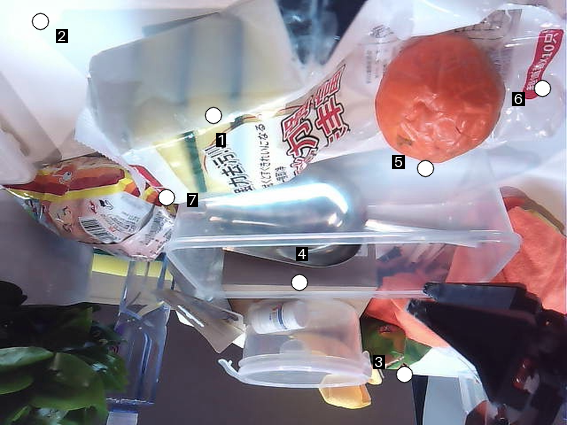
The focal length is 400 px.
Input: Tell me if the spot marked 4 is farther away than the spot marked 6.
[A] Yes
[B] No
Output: A
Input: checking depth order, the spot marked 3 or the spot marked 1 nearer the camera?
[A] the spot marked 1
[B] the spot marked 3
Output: A
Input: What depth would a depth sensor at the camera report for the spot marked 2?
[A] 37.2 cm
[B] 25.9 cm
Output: B
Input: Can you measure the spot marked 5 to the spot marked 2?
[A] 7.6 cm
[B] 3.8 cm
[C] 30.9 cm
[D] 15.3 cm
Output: C
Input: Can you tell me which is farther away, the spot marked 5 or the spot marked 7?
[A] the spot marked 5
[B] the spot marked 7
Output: A
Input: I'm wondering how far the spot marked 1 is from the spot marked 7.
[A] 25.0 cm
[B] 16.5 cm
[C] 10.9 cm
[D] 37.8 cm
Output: C
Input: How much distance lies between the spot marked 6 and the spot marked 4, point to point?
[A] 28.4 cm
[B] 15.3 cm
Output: A
